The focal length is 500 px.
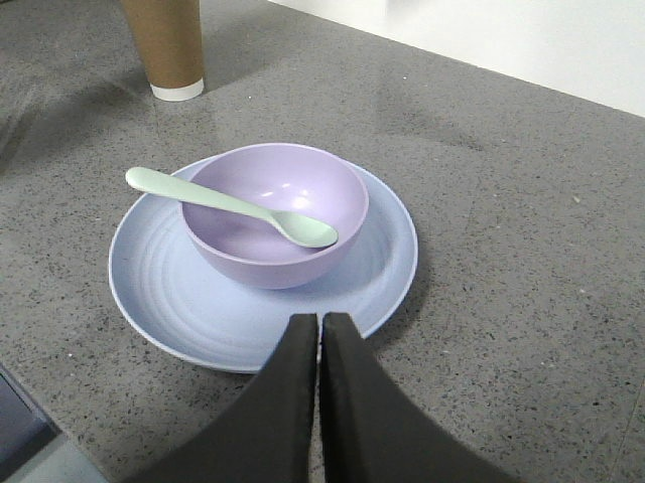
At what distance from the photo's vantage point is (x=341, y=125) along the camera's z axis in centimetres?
54.1

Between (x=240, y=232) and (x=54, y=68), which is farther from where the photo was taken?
(x=54, y=68)

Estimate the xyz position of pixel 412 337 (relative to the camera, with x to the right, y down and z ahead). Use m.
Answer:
(0.063, 0.077, 0.340)

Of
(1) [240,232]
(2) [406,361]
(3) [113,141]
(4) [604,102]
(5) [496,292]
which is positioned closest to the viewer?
(2) [406,361]

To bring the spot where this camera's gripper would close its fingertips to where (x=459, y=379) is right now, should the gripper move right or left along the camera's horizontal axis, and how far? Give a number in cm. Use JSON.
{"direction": "right", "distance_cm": 8.8}

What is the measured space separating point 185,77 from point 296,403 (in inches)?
21.31

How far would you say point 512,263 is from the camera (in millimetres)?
393

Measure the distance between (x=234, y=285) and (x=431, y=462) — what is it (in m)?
0.311

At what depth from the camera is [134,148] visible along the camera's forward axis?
0.504 meters

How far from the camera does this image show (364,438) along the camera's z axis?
68 mm

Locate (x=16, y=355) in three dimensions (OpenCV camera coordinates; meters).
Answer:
(-0.197, 0.086, 0.328)

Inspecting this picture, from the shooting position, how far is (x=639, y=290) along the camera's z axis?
0.376 metres

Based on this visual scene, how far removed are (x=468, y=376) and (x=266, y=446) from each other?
0.922ft

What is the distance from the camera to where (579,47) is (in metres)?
0.563

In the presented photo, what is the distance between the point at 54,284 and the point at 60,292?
0.011 m

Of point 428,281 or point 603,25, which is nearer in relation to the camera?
point 428,281

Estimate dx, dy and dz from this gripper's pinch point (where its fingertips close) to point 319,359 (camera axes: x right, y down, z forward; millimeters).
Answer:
(0, -2, -18)

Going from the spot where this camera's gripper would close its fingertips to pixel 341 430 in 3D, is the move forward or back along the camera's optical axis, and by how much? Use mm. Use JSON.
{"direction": "back", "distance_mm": 48}

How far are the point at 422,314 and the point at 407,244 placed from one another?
0.053m

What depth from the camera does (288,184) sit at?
0.417m

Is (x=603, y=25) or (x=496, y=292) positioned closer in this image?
(x=496, y=292)

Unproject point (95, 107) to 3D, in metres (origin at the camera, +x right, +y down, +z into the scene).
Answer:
(-0.250, -0.131, 0.563)

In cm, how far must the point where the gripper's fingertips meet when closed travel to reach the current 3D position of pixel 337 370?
3.1

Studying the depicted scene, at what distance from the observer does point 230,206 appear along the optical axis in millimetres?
368

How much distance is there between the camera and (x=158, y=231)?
0.393m

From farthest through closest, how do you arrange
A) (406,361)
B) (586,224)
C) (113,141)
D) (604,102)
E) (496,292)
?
1. (604,102)
2. (113,141)
3. (586,224)
4. (496,292)
5. (406,361)

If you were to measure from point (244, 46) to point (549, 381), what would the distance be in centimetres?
56.2
